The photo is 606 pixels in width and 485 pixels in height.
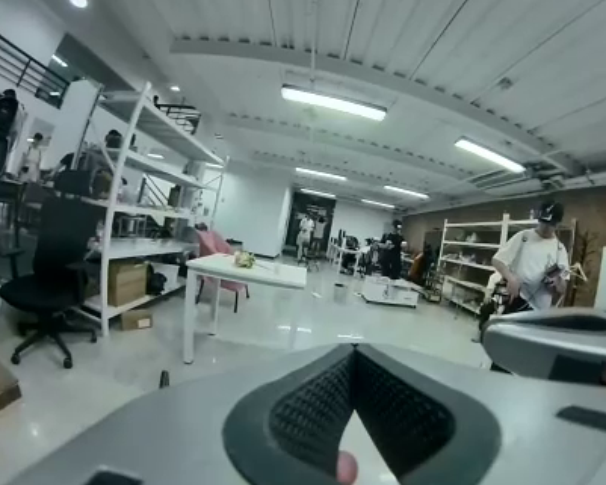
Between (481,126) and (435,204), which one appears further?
(435,204)

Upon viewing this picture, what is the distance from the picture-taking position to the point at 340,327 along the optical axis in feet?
8.914

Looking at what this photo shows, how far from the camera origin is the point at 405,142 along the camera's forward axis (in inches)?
133.38

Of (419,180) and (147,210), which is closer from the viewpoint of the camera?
(147,210)

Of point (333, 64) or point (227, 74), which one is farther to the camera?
point (227, 74)

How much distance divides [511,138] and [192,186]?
171.18 inches

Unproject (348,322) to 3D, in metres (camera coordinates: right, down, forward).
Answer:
(0.576, 1.075, 2.905)

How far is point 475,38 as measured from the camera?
1.111 metres

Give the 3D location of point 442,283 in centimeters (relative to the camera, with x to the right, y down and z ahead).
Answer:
(311.7, 98.0, 452.0)

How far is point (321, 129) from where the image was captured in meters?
3.765

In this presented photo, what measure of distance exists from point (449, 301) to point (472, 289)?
811 mm

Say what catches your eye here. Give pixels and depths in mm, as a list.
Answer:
- white table (242, 271): 1539 mm

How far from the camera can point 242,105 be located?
11.363ft

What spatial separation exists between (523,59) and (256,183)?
19.231ft

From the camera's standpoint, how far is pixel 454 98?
187.6cm

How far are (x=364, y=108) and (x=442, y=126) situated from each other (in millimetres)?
1325

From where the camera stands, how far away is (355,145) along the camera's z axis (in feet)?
12.524

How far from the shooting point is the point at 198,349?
178.9 centimetres
